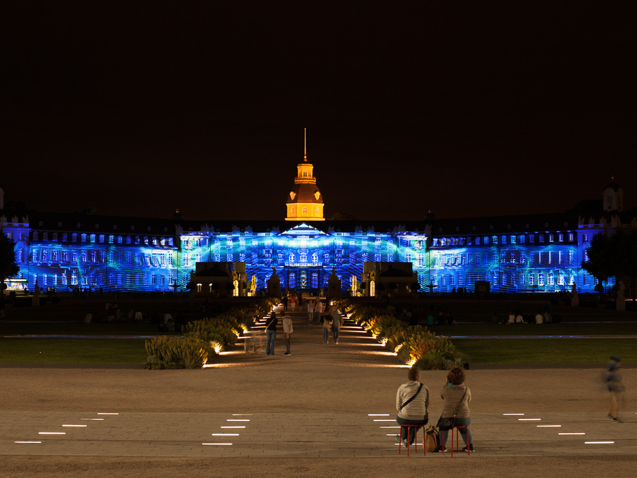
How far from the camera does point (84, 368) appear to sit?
2596cm

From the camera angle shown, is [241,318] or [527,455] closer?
[527,455]

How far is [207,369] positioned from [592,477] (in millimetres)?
15773

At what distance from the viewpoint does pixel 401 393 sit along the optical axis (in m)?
13.9

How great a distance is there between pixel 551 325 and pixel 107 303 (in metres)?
29.8

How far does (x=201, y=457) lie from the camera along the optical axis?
13.4 meters

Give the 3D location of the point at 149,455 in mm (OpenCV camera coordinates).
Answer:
(-2583, 3309, 13491)

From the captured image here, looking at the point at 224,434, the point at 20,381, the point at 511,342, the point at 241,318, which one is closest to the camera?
the point at 224,434

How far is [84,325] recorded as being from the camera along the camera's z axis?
163ft

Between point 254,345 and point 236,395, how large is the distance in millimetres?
12682

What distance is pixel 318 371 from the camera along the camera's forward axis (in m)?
25.7

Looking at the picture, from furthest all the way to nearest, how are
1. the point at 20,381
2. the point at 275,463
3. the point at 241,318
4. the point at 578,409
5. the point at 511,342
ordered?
1. the point at 241,318
2. the point at 511,342
3. the point at 20,381
4. the point at 578,409
5. the point at 275,463

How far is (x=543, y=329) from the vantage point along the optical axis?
4569 centimetres

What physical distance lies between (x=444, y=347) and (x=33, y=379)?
40.4 ft

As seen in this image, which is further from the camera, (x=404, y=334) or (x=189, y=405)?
(x=404, y=334)

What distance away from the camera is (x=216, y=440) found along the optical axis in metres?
14.8

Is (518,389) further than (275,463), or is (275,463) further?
(518,389)

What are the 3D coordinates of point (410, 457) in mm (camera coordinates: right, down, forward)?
(1413, 3338, 13551)

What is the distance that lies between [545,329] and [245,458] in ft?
114

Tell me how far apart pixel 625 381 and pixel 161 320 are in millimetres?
30755

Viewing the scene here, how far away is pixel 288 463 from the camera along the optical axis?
12.9 metres

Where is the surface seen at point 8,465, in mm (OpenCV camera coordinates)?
(-4455, 3252, 12630)

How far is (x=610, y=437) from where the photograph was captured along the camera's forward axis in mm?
15050
